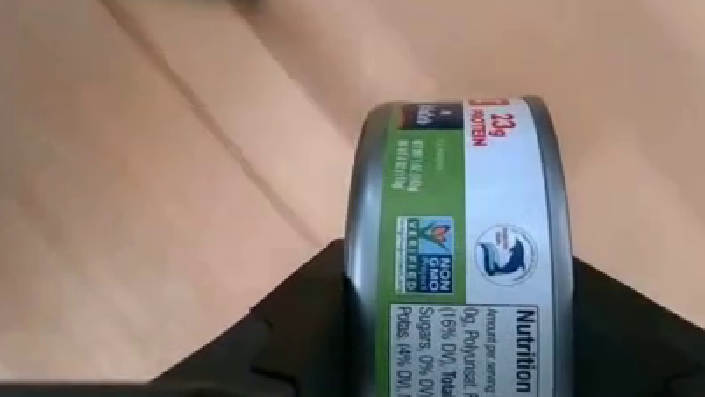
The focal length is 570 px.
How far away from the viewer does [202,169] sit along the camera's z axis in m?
0.28

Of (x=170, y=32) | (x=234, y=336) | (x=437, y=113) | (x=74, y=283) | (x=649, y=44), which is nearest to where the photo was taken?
(x=234, y=336)

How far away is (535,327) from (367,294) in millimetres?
23

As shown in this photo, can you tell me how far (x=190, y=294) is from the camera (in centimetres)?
29.5

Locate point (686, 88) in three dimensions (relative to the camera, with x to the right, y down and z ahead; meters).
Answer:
(0.139, -0.045, 0.225)

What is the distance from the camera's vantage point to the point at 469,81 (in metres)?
0.24

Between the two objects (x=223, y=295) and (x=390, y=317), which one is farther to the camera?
(x=223, y=295)

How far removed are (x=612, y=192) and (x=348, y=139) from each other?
0.391ft

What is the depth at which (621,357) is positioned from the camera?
0.07 meters

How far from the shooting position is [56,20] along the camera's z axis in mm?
279

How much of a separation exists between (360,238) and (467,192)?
0.02m

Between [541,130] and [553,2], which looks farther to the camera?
[553,2]

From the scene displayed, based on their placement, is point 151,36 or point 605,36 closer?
point 605,36

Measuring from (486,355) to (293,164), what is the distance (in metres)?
0.20

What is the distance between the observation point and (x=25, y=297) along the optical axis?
31.7 cm

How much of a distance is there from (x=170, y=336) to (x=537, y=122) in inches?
10.17

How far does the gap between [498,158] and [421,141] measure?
0.50 inches

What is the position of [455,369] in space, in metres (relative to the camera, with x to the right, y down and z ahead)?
(0.014, 0.023, 0.077)

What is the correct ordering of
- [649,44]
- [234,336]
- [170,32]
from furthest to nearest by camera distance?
1. [170,32]
2. [649,44]
3. [234,336]

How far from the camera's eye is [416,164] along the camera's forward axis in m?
0.09

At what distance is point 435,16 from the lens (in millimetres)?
240

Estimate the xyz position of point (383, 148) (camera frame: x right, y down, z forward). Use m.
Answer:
(0.005, -0.008, 0.092)

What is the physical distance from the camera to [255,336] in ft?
0.23
